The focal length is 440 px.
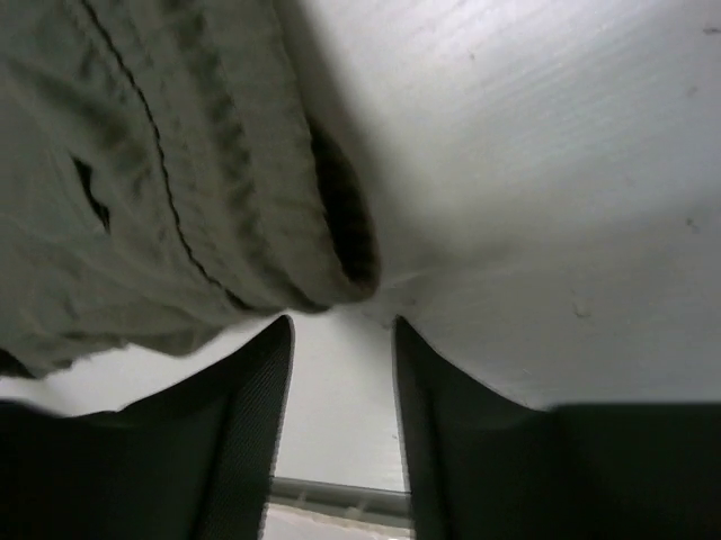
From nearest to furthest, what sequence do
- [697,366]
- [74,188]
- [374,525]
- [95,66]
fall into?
[697,366] < [95,66] < [74,188] < [374,525]

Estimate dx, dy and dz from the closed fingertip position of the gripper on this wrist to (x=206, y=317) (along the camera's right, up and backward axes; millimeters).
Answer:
(-51, 1, -15)

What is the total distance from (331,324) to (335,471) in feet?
0.387

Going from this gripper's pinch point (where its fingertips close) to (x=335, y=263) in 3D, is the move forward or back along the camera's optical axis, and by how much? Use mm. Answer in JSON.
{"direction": "back", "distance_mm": 28}

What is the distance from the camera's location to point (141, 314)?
208 millimetres

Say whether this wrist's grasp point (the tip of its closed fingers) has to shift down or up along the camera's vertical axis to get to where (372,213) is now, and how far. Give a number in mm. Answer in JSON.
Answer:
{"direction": "up", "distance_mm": 36}

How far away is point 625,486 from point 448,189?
0.304ft

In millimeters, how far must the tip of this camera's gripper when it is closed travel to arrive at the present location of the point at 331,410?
76

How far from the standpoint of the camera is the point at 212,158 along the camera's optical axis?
0.123 metres

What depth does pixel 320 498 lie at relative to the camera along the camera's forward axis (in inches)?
11.08

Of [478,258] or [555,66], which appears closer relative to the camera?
[555,66]

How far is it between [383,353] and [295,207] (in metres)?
0.072

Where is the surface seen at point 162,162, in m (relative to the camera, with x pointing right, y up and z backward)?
(-0.063, 0.036, -0.139)

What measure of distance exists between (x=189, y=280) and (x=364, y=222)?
0.213ft

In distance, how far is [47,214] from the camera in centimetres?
20.8

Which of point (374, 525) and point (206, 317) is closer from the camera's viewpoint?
point (206, 317)

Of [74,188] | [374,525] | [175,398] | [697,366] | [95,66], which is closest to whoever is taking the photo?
[175,398]

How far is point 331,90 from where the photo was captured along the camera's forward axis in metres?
0.115

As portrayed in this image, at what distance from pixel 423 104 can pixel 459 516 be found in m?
0.087

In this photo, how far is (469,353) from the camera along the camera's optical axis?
0.146 metres

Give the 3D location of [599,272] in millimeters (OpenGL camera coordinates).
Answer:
(59, 1, -109)

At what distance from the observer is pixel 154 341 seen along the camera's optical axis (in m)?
0.211

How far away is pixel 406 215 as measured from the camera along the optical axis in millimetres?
126

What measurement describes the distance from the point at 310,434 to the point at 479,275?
15.0 centimetres

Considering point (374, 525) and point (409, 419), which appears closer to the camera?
point (409, 419)

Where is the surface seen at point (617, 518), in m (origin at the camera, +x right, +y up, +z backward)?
(0.017, -0.016, -0.030)

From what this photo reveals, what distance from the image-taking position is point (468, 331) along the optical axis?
0.140 m
